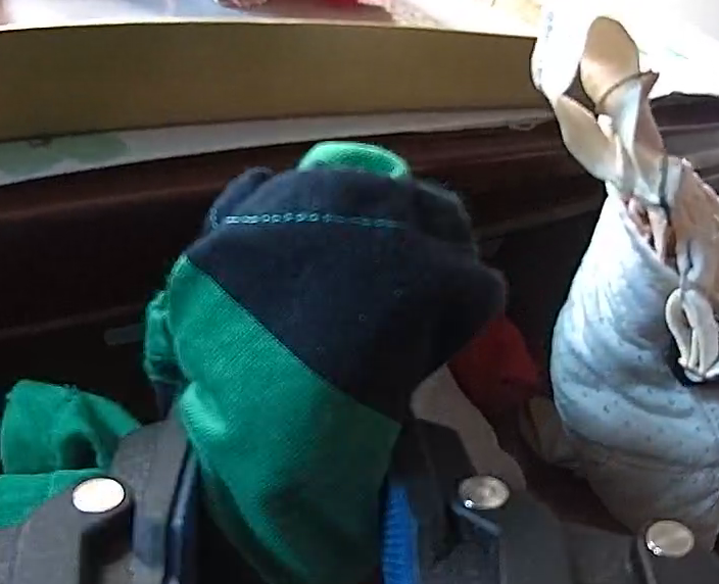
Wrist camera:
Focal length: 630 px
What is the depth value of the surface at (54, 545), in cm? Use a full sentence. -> Measured from the camera, the surface at (54, 545) is 6.6 centimetres away.
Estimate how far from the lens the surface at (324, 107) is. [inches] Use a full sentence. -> Seen from the camera, the surface at (324, 107) lies at a depth of 6.6 inches.
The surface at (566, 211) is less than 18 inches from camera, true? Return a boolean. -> True
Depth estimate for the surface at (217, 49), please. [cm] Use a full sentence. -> The distance between the lens and the surface at (217, 49) is 13.7 centimetres.
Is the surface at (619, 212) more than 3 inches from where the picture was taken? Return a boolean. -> True
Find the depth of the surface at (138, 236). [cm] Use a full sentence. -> From where the picture was taken, the surface at (138, 236) is about 13.3 centimetres away.
